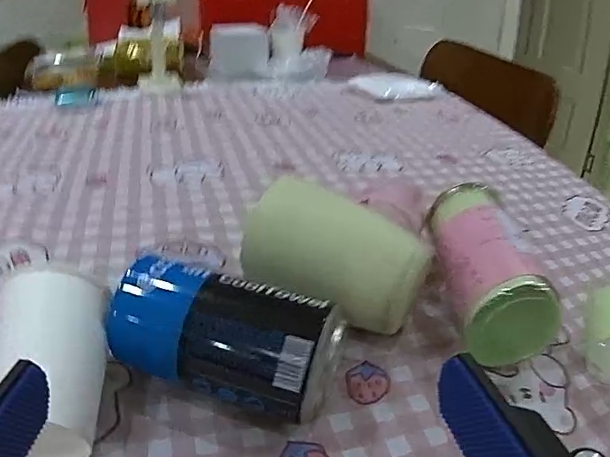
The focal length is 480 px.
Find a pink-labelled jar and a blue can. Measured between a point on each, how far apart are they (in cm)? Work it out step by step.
Pink-labelled jar: at (506, 304), depth ≈ 23.6 cm
Blue can: at (260, 349), depth ≈ 20.8 cm
Difference in the image plane ≈ 14.0 cm
Depth difference = 23.6 - 20.8 = 2.8 cm
Total distance = √(difference in the image plane² + depth difference²) = √(14.0² + 2.8²) = 14.3 cm
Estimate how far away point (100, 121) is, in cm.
64.2
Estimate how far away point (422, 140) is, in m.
0.599
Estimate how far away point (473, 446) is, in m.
0.088
